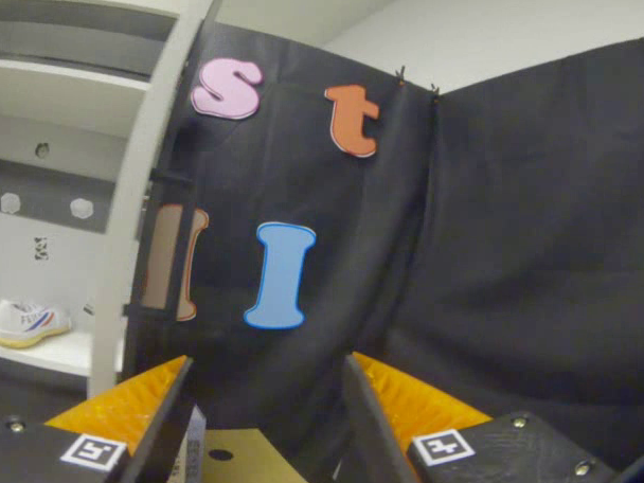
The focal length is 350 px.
Between the surface at [497, 69] and the black cloth wall @ [540, 252], which is further from where the shot was taken? Tell me briefly.
The farther one is the surface at [497, 69].
What distance is the surface at [335, 373] from the camera at? Tell me briefly.
The camera is 920 mm from the surface at [335, 373].
Compared with the surface at [97, 29], is the surface at [475, 336] farther from the camera?
Yes
What's the range from the camera to the surface at [335, 417]? Tell me briefly.
Around 934 mm.
Compared to the surface at [288, 385], how much farther from the lens is the surface at [467, 119]? Tell me briefly.
I'd say 139 mm.
Not the pixel distance, the real one: how far is the surface at [97, 29] from the black cloth wall @ [540, 252]? Tell me briefly.
My estimate is 1108 mm.
How far would I have to move to get from the surface at [467, 119] to the surface at [475, 336] in a straight line? Tell me briefly.
It comes to 759 mm.
distance from the surface at [288, 385] to the surface at [335, 373]? Tell me briefly.
~143 mm
